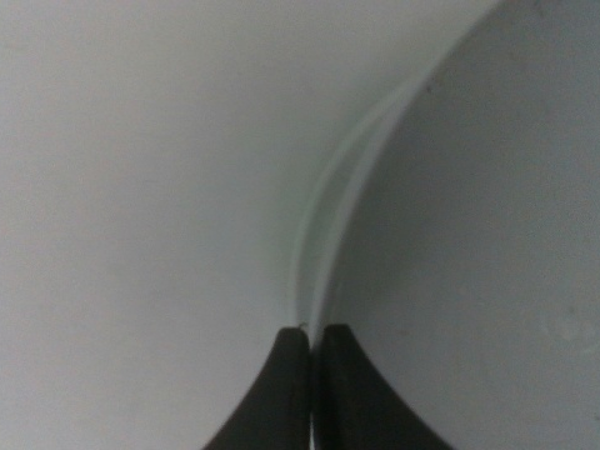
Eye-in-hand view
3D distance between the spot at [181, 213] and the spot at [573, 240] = 0.14 m
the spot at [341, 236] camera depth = 0.22 m
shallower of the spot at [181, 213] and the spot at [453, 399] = the spot at [453, 399]
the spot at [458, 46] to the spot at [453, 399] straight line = 0.15 m
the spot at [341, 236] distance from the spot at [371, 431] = 0.14 m
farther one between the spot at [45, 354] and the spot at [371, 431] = the spot at [45, 354]
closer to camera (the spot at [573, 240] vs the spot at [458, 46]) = the spot at [573, 240]
